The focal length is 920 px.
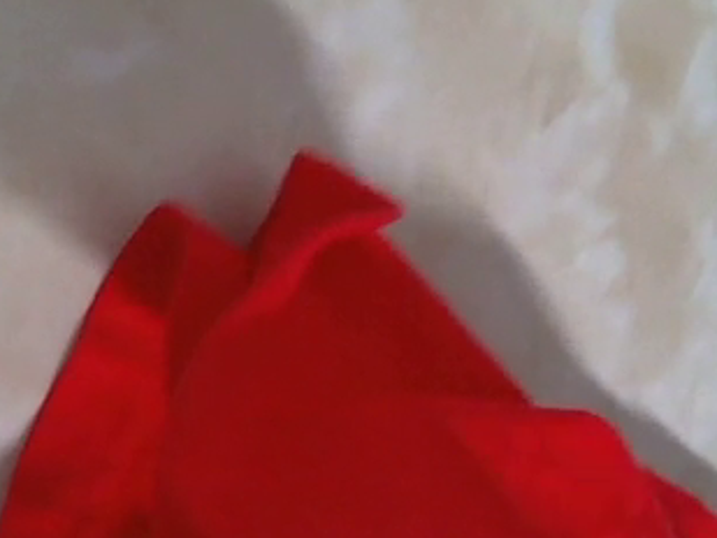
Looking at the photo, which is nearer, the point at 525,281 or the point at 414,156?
the point at 414,156

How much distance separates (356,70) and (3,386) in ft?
0.312

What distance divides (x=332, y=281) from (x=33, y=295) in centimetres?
6.4

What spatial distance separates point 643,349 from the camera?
280mm

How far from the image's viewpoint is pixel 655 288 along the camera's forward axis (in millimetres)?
279

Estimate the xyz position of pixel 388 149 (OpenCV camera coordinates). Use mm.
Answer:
(6, -26, 201)

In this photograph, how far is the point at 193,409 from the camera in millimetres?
165

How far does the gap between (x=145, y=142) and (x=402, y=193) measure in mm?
65

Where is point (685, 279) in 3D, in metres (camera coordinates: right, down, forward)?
(0.097, 0.004, 0.290)

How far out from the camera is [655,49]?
0.853ft

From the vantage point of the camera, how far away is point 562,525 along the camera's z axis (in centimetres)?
23.7

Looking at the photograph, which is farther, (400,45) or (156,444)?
(400,45)

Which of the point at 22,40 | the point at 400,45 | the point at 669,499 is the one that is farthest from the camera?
the point at 669,499

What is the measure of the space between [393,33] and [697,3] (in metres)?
0.115

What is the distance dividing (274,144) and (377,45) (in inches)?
1.29

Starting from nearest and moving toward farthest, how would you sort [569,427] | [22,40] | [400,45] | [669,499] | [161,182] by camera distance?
[22,40] → [161,182] → [400,45] → [569,427] → [669,499]

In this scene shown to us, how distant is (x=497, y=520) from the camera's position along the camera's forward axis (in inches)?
8.73

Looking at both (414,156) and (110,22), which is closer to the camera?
(110,22)

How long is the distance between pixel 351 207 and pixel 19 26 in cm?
7.4

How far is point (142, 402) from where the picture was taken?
163 mm

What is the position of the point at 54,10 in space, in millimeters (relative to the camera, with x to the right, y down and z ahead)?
(-50, -43, 147)

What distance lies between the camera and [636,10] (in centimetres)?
25.2

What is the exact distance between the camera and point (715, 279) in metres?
0.301
